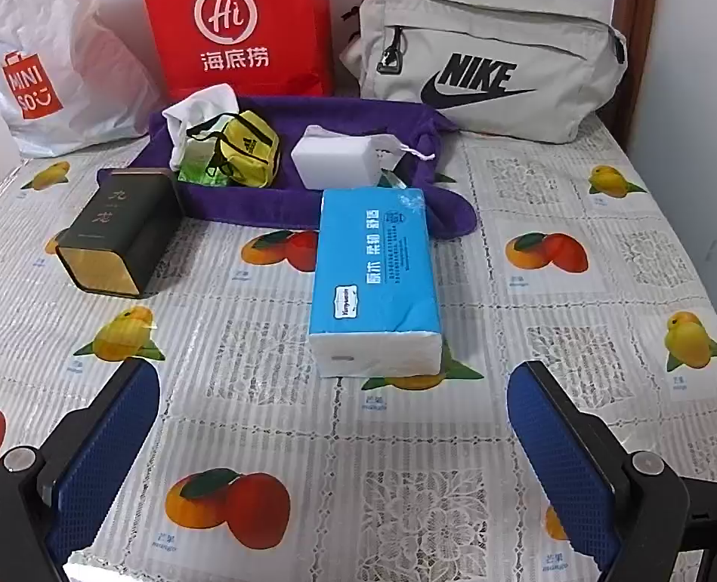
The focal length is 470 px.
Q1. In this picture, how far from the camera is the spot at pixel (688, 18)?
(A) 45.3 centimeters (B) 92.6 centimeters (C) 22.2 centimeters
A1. A

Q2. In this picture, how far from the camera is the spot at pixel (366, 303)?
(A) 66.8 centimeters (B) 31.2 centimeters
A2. B

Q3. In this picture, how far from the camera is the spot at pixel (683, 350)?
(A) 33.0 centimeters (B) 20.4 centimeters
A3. A

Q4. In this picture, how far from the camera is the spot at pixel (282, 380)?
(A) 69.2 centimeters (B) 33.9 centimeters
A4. B

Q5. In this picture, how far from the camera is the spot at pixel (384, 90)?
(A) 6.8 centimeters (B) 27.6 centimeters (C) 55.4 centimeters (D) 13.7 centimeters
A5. C

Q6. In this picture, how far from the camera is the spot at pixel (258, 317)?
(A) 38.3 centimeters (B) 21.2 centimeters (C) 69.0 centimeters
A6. A

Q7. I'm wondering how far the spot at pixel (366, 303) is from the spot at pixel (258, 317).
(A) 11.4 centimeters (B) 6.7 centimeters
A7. A

